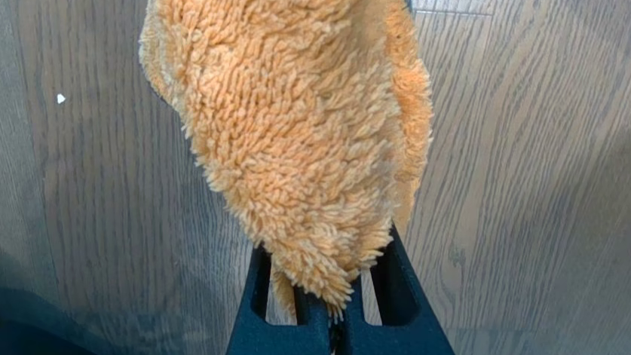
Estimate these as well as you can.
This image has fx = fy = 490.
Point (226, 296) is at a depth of 47.8 centimeters.
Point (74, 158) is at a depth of 41.0 centimeters.
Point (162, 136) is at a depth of 40.5 centimeters.
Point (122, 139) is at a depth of 40.5 centimeters.
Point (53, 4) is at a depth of 35.8 centimeters.
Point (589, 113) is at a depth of 42.0 centimeters.
